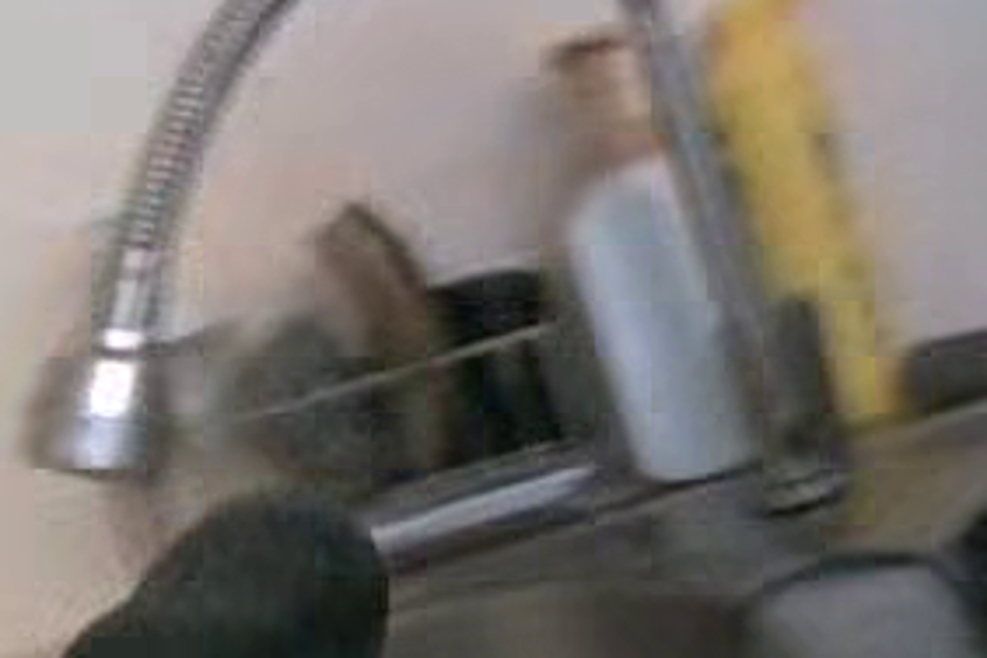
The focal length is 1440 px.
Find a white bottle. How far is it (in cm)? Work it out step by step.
Pixel: (631, 253)
Edges: (563, 46), (703, 476)
Apparent span = √((703 - 563)² + (476 - 46)²) = 452 px
Real span ≈ 18.2 cm
Depth = focal length × real span / apparent span = 1440 × 18.2 / 452 = 58.0 cm
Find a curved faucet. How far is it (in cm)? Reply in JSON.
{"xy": [103, 404], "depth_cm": 38.3}
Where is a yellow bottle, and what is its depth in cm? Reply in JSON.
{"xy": [764, 71], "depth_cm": 57.4}
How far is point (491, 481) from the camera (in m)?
0.565
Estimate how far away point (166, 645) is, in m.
0.075
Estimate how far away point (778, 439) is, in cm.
51.7
